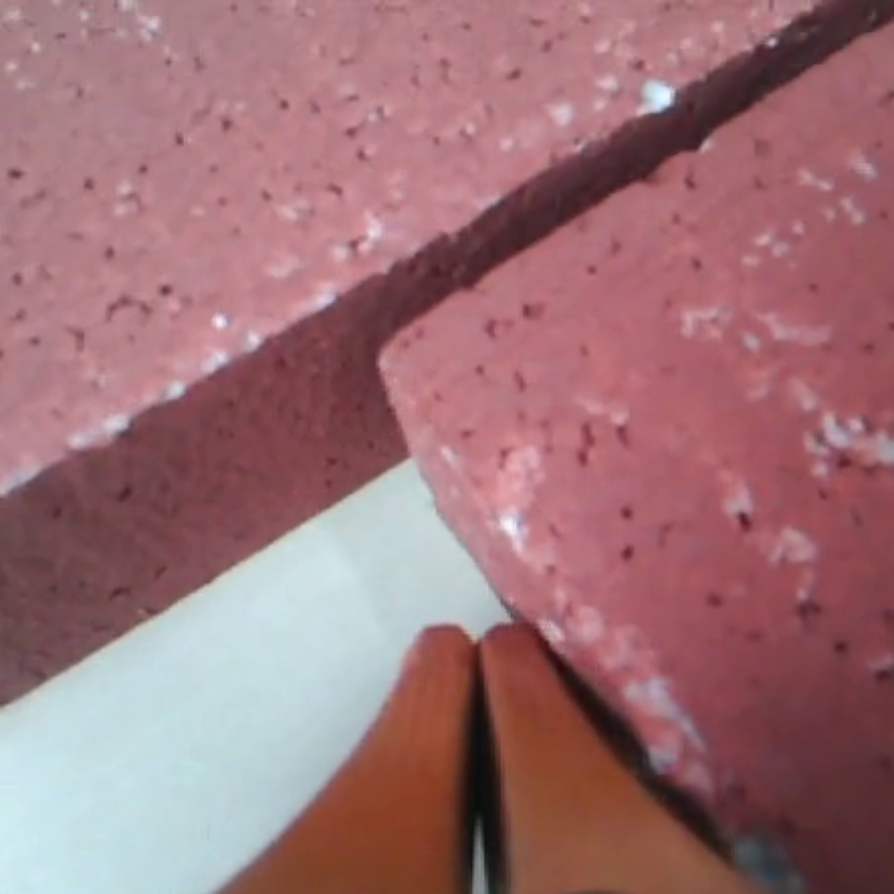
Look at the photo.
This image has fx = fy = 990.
### In a straight line, how far is the brick seen at (765, 434) from the fingertips?
Approx. 0.048 m.

